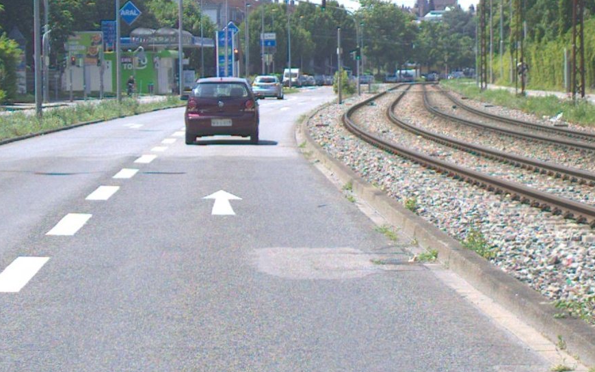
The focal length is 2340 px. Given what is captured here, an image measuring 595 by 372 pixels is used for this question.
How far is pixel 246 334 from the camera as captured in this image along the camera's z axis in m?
13.9

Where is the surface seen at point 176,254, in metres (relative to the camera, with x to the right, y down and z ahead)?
(-1.04, 0.58, 20.15)

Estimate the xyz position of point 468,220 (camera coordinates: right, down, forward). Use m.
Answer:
(1.65, 0.33, 22.70)

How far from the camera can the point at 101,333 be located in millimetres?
13956

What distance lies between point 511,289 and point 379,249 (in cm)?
475

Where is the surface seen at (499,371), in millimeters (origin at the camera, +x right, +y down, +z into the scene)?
(1031, 941, 12061)

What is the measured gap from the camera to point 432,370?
12.1 meters

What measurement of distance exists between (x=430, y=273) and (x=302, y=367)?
600 centimetres

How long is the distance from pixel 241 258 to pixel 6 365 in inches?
292

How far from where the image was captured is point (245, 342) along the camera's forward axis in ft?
44.2

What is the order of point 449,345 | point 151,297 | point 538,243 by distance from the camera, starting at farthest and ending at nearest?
point 538,243 → point 151,297 → point 449,345

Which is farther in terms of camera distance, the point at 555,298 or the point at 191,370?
the point at 555,298

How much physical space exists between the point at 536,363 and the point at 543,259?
5.96 m

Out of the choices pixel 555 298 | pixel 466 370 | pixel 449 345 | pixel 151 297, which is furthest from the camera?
pixel 151 297

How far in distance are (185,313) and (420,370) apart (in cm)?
299

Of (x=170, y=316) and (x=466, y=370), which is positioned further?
(x=170, y=316)

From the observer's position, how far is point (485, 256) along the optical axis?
18076 millimetres

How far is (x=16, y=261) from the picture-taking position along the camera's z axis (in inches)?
744

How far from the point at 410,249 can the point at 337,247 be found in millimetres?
736

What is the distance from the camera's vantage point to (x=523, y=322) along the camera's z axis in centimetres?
1451

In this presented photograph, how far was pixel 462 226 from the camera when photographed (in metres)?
22.1

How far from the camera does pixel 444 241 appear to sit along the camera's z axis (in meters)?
20.2
